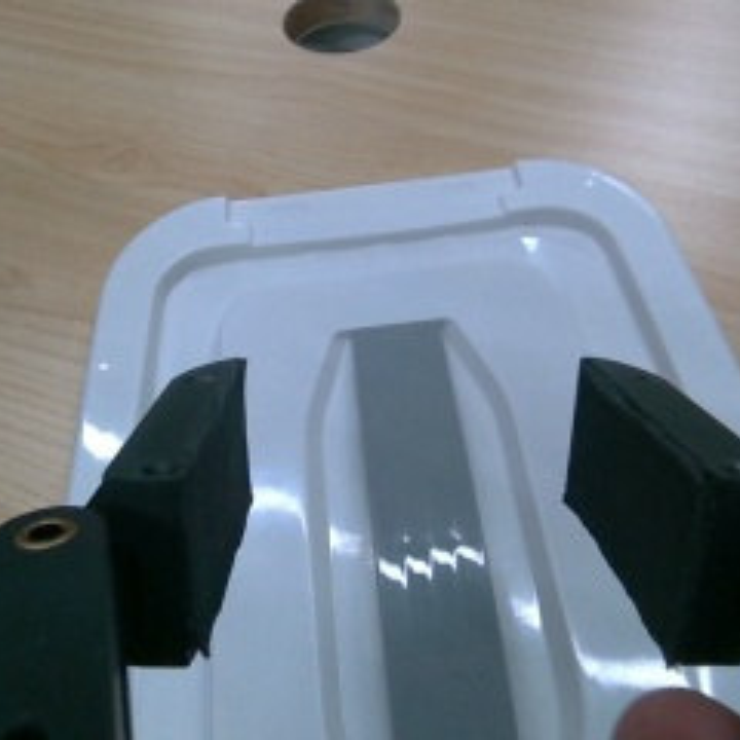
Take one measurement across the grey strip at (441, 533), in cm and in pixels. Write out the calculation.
True span ≈ 2.6 cm
Edges: (370, 541), (480, 529)
Span in pixels = sqrt((480 - 370)^2 + (541 - 529)^2) = 111 px
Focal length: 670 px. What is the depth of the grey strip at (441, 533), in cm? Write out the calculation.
Distance = focal length * true span / span in pixels = 670 * 2.6 / 111 = 15.7 cm
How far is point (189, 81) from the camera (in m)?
0.267
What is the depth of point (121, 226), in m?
0.227
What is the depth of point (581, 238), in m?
0.202
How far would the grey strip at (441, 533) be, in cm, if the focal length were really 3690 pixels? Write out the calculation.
Distance = focal length * true span / span in pixels = 3690 * 2.6 / 111 = 86.4 cm
